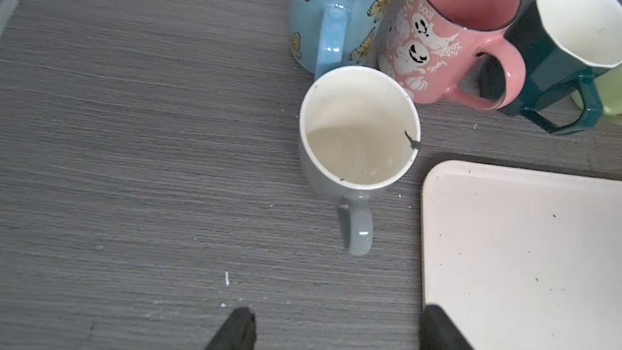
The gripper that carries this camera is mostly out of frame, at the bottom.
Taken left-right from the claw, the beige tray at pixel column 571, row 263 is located two hundred twenty-one millimetres to the right.
